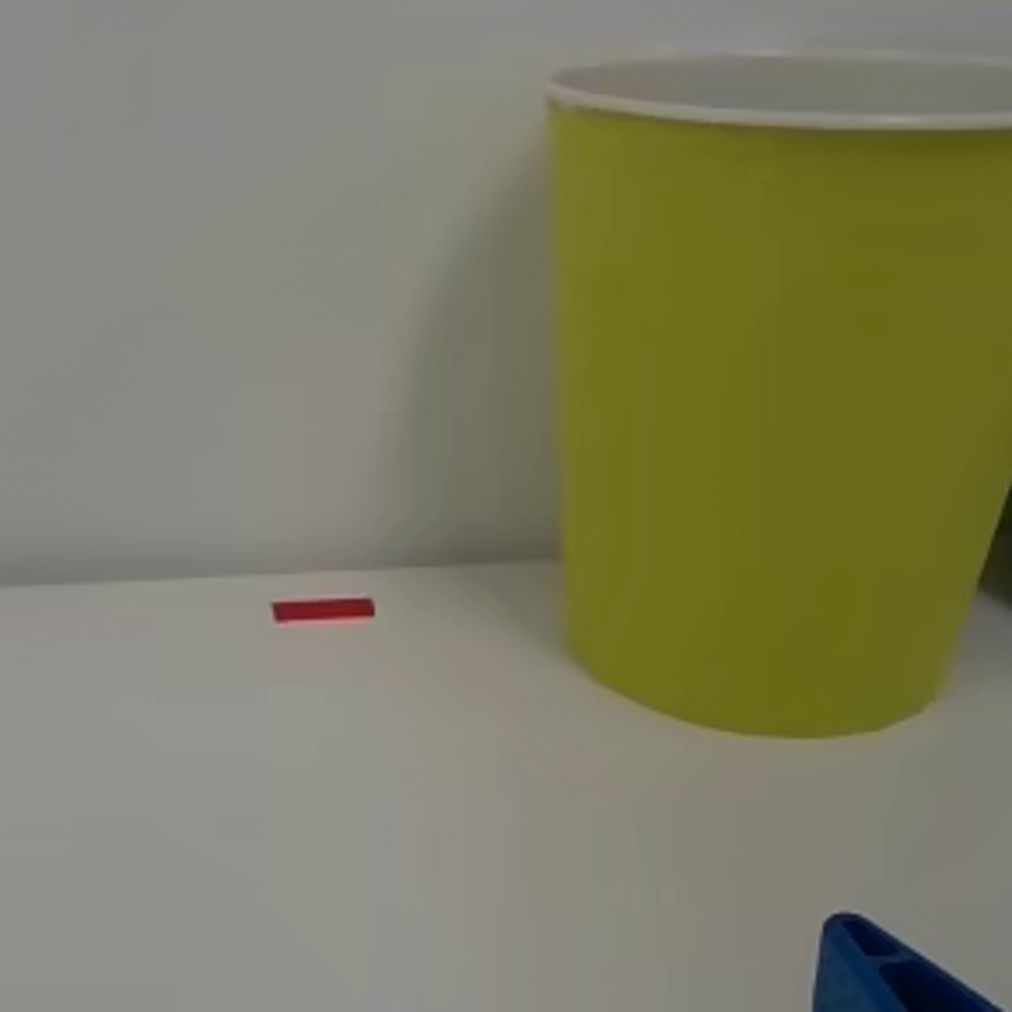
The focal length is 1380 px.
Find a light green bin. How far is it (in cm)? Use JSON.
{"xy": [824, 397], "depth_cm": 45.0}
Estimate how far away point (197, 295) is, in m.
0.613
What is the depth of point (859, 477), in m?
0.465
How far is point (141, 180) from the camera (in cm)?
58.9
